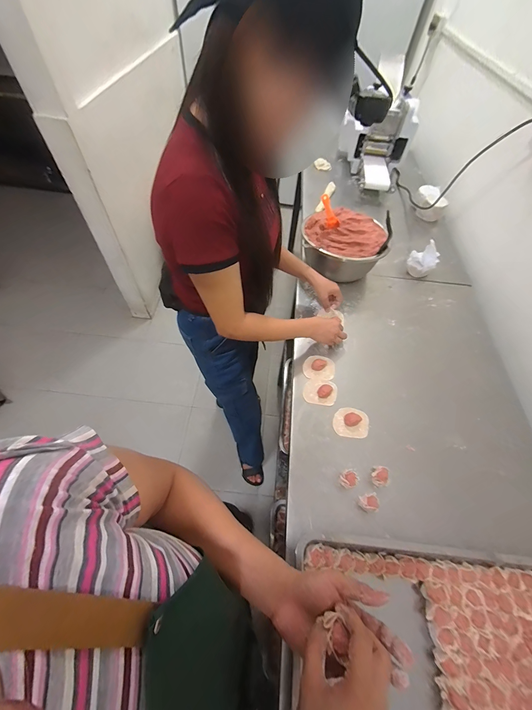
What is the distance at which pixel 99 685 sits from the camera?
0.17 metres

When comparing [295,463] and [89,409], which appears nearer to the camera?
[295,463]

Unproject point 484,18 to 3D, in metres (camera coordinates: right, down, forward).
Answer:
(1.205, -1.855, 1.582)

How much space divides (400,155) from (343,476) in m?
1.58

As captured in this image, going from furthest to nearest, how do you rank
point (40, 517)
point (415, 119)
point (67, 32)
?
point (415, 119) > point (67, 32) > point (40, 517)

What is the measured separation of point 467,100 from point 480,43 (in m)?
0.28

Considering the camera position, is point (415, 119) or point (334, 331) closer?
point (334, 331)

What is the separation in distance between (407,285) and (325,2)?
0.80 metres

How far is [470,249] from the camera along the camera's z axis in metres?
1.13

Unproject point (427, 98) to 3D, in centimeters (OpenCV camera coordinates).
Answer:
(104.7, -165.6, 184.5)

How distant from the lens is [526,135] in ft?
3.10

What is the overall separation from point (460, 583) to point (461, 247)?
3.874ft

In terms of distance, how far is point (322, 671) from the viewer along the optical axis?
27.4cm

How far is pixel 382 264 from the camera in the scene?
3.563ft

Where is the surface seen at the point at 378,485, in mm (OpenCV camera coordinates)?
(244, 282, 609)

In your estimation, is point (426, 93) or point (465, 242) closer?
point (465, 242)

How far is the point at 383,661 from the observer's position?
28.1cm

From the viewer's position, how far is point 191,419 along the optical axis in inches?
62.69

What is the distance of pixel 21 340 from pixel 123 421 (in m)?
1.11

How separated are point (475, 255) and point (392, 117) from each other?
79.5cm

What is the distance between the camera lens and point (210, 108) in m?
0.45

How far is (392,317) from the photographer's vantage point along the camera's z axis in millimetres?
927

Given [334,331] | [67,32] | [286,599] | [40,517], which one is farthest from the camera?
[67,32]
